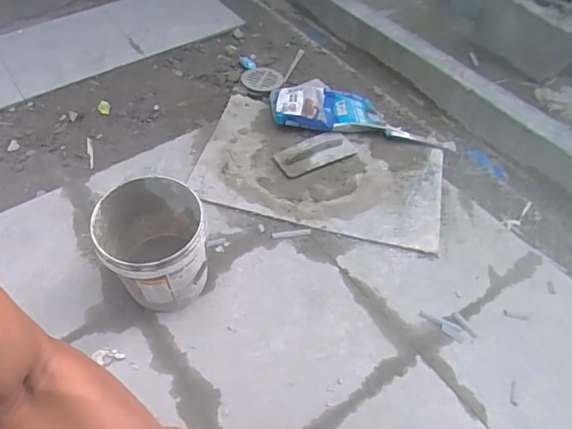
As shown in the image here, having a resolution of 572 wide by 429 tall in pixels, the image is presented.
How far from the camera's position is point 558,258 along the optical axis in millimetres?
1502

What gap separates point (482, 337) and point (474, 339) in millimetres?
24

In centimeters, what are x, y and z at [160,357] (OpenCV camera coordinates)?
(-35.8, 40.5, 125.3)

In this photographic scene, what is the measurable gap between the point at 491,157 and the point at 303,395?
128.6 centimetres

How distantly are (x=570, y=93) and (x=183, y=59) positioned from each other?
1803 millimetres

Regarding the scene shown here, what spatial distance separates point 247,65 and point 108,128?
679mm

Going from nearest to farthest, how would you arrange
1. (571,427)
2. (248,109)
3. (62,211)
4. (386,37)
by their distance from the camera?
(571,427)
(62,211)
(248,109)
(386,37)

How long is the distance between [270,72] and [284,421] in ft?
4.622

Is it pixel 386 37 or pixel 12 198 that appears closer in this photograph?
pixel 12 198

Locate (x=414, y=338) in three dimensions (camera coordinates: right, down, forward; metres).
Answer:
(0.361, 0.353, 1.312)

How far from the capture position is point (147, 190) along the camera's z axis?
1.264 meters

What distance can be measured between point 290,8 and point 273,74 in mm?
616

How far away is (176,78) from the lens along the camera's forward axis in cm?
202.1

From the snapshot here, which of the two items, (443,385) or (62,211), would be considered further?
(62,211)

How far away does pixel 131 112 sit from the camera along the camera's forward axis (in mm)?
1914

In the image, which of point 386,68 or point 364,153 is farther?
point 386,68

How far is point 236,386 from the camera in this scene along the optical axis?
1221mm

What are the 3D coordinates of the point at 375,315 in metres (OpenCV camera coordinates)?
(0.259, 0.297, 1.351)

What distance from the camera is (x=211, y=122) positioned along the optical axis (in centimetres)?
184.7

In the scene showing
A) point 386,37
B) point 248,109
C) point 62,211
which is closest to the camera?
point 62,211

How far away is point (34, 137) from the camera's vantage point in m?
1.799

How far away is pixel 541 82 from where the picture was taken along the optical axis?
213.7 centimetres

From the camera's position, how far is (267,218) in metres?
1.524
